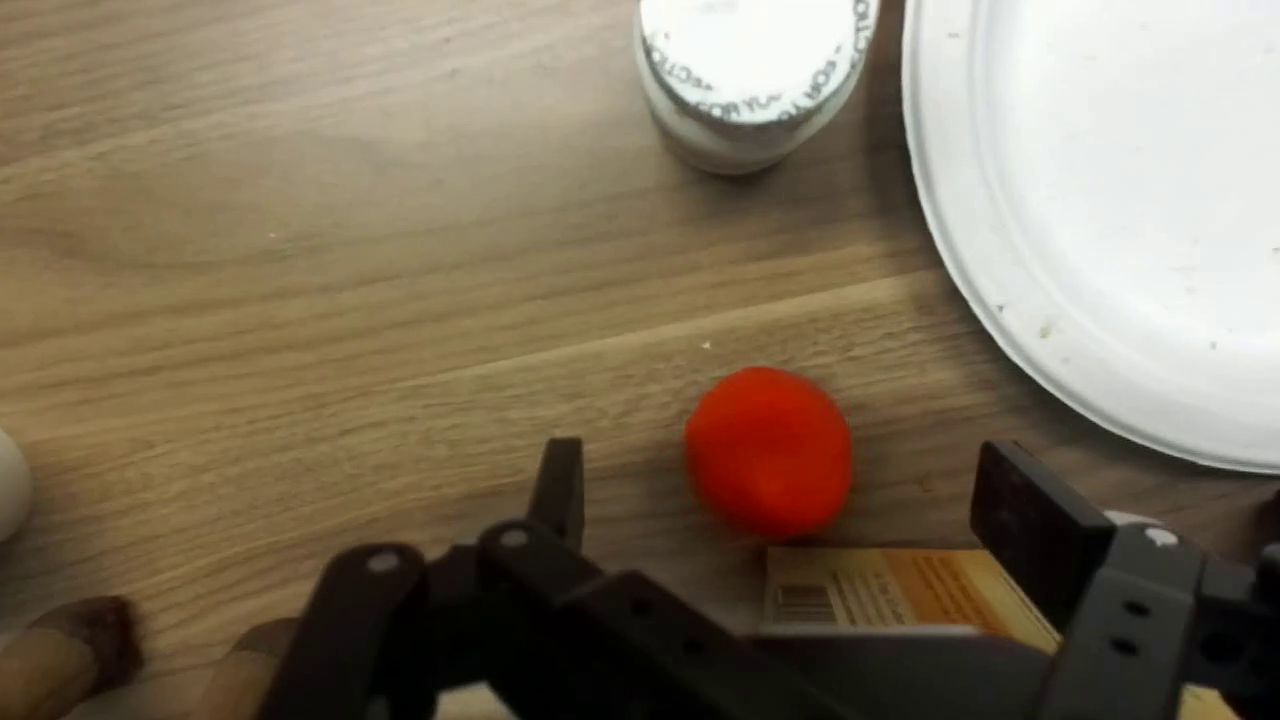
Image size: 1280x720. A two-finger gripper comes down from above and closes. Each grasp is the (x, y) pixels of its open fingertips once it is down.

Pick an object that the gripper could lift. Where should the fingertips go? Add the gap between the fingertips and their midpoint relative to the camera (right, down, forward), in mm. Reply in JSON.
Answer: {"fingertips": [[651, 464], [877, 401]], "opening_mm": 66, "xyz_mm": [33, 19, 207]}

